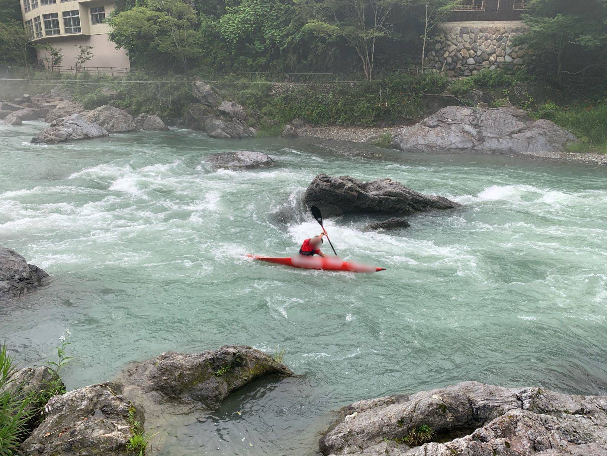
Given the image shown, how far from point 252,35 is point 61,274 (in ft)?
84.4

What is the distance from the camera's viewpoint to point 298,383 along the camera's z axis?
555cm

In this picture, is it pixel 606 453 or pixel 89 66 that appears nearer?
pixel 606 453

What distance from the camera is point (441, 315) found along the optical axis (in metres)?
7.22

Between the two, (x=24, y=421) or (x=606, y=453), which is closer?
(x=606, y=453)

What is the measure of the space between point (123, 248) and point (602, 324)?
898cm

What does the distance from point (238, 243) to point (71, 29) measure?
35.9m

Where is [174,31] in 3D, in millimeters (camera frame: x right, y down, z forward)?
(-8383, -12786, 29219)

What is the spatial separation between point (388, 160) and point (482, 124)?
5.99 meters

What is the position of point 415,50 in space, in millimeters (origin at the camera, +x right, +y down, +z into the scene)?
(6686, -10544, 26781)

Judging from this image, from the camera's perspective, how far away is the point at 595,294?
25.6 feet

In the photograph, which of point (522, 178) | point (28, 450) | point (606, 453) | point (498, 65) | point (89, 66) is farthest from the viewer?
point (89, 66)

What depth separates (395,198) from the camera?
11.9 m

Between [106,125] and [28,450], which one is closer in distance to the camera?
[28,450]

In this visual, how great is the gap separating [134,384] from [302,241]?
19.6ft

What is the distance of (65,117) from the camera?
2161cm

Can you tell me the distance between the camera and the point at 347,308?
7500 mm

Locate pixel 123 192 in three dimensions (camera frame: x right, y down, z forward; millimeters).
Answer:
(-5464, -1068, 13648)

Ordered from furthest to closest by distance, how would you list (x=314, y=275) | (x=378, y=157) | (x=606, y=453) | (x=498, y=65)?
(x=498, y=65) > (x=378, y=157) > (x=314, y=275) > (x=606, y=453)

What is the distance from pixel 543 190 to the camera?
14500mm

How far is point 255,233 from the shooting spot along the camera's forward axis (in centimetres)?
1095

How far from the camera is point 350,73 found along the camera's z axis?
2819 cm

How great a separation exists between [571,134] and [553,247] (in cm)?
1394
